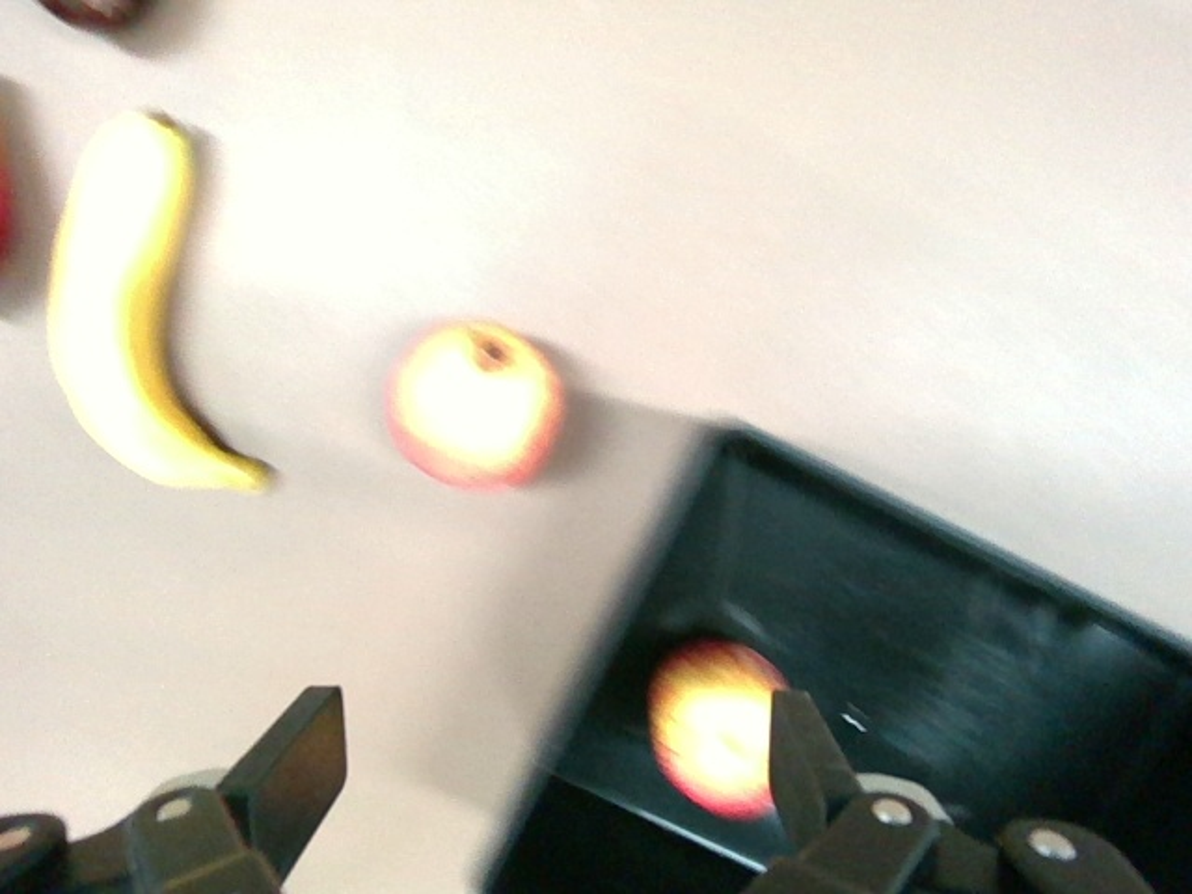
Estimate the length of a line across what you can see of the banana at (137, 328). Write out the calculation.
Physical span ≈ 19.0 cm
Edge pixels: (93, 137), (175, 487)
Span in pixels = √((175 - 93)² + (487 - 137)²) = 359 px
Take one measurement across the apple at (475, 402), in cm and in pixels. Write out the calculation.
Physical span ≈ 7.4 cm
Edge pixels: (475, 323), (475, 487)
Span in pixels = 487 - 323 = 164 px
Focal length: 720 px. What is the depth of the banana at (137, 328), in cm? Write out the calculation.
Depth = focal length · physical span / span in pixels = 720 · 19.0 / 359 = 38.1 cm
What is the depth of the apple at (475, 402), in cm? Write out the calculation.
Depth = focal length · physical span / span in pixels = 720 · 7.4 / 164 = 32.5 cm
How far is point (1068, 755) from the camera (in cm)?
39.1
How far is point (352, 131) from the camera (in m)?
0.367
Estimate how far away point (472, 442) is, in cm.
31.7
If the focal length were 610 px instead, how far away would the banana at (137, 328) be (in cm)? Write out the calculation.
Depth = focal length · physical span / span in pixels = 610 · 19.0 / 359 = 32.3 cm
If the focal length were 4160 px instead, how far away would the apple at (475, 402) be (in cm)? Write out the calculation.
Depth = focal length · physical span / span in pixels = 4160 · 7.4 / 164 = 187.7 cm
